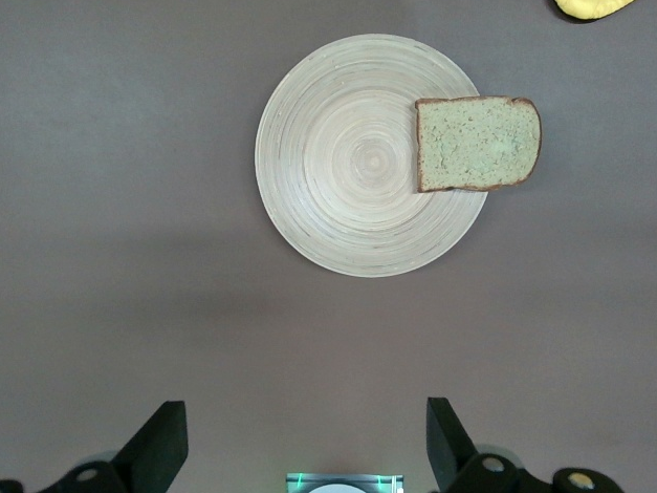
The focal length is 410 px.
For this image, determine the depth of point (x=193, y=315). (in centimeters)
61.2 cm
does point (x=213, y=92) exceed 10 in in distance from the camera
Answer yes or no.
yes
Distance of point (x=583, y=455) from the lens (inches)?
24.7 in
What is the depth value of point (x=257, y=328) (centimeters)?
61.2 cm
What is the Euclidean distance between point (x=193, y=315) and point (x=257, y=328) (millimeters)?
99 mm
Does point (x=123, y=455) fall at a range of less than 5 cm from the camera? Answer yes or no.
no
